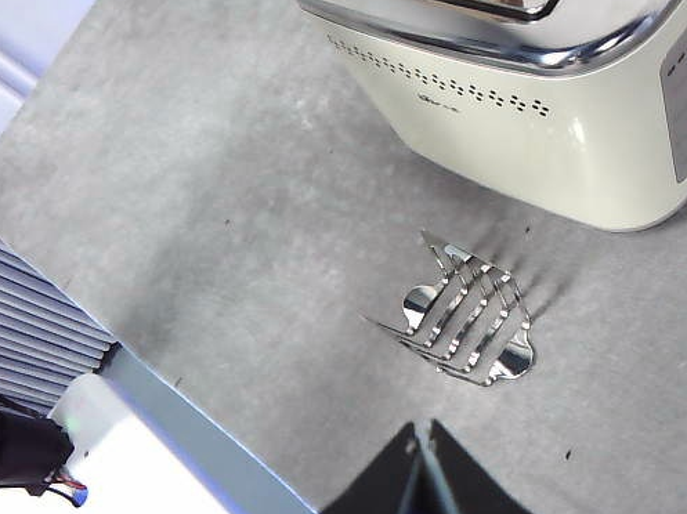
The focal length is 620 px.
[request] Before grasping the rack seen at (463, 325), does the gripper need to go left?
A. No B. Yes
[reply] A
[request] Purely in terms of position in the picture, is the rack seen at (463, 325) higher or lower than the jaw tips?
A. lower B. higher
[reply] B
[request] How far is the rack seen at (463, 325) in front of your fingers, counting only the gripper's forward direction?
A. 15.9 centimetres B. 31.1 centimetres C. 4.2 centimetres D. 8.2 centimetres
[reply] B
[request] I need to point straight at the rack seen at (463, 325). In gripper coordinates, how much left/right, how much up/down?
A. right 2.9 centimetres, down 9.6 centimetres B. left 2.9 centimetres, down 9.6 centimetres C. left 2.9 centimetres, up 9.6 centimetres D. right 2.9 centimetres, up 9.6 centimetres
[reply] A
